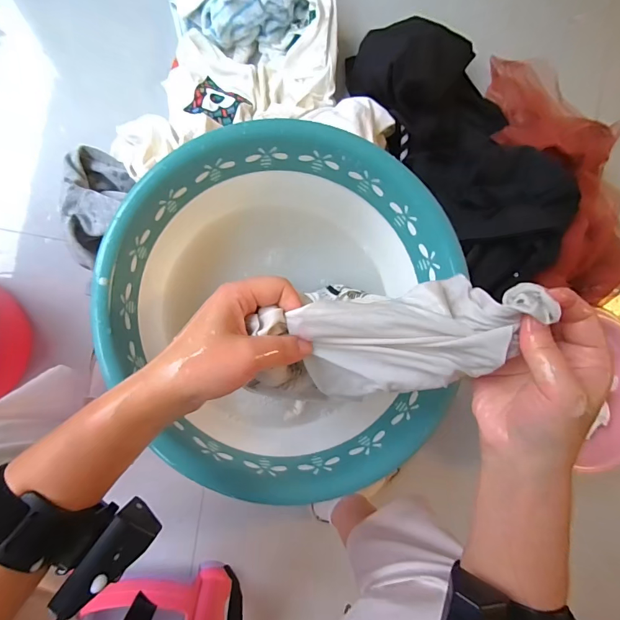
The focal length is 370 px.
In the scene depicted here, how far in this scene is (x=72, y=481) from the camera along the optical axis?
205 mm

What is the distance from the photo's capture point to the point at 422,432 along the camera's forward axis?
0.385 meters

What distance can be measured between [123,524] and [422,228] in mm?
383

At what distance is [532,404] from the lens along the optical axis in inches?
9.62

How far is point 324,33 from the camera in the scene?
719mm

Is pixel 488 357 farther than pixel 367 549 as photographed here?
No

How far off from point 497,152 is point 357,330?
0.658 m

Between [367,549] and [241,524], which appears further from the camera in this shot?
[241,524]

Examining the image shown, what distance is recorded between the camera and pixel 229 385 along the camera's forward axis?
23.0cm

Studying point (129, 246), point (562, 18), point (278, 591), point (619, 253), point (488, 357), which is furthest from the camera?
point (562, 18)

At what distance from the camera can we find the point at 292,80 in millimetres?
738

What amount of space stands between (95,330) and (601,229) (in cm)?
90.5

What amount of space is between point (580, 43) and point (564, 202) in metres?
0.978

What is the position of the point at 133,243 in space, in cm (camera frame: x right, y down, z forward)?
(-17.1, -6.4, 35.2)

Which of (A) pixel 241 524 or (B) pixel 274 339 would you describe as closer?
(B) pixel 274 339

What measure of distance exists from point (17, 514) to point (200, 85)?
2.380 feet

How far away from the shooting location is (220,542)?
70.6 centimetres

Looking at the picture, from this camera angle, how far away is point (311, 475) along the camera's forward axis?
375mm

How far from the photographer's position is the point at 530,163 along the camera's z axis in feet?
2.395

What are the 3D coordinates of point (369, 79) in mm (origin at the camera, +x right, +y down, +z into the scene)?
(112, -447, 755)

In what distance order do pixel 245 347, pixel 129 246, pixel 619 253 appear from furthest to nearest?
pixel 619 253
pixel 129 246
pixel 245 347

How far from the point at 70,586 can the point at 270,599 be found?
63.0 centimetres

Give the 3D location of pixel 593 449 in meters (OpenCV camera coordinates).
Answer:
(0.593, 0.296, 0.828)
